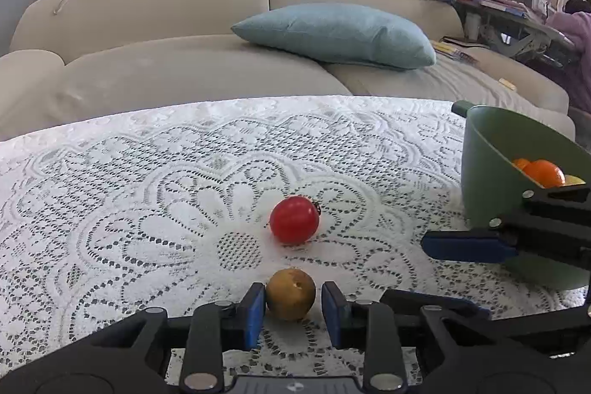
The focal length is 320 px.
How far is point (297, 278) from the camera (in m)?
0.15
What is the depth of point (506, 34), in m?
1.19
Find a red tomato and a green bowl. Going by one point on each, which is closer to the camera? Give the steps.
Red tomato: at (294, 219), depth: about 19.7 cm
Green bowl: at (498, 135), depth: about 26.6 cm
Compare the depths: 19.7 < 26.6
Closer to the camera: red tomato
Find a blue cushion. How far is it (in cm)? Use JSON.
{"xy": [324, 31], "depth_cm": 59.2}
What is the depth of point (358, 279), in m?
0.19
